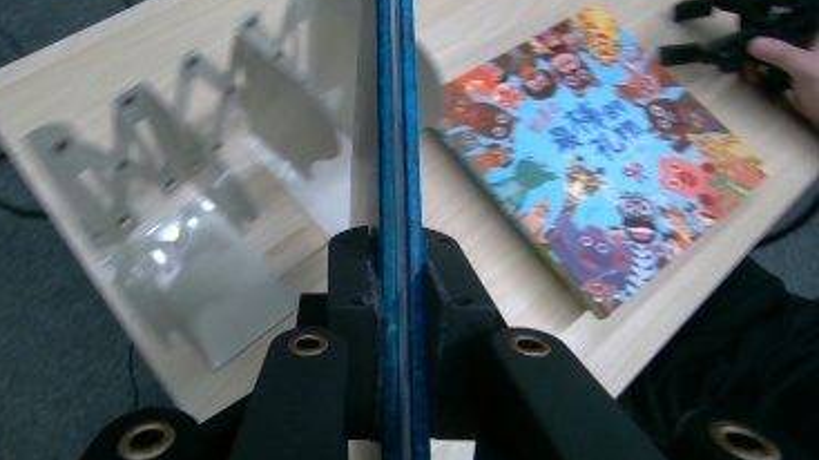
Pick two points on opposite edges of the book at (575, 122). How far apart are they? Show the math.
Real span ≈ 25.4 cm
Opposite edges: (512, 50), (686, 248)
Apparent span = √((686 − 512)² + (248 − 50)²) = 264 px
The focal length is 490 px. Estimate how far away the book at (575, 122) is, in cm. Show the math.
Depth = focal length × real span / apparent span = 490 × 25.4 / 264 = 47.1 cm
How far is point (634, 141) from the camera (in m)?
0.477
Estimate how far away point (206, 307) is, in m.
0.408
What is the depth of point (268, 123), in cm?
40.8
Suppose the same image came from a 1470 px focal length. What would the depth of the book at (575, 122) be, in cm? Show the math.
Depth = focal length × real span / apparent span = 1470 × 25.4 / 264 = 141.4 cm
